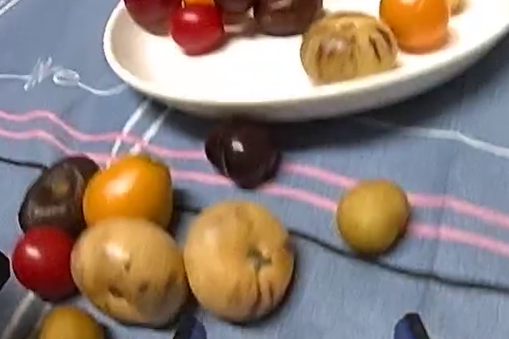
Input: Would the dark purple fruit at (241, 149) go between two walls 2cm apart?
Output: No.
Input: distance camera the white plate
Output: 27.5cm.
Input: Quick one: depth of the big orange at (134, 187)?
Output: 19.6cm.
Input: Give me the depth of the dark purple fruit at (241, 149).
Output: 21.7cm.
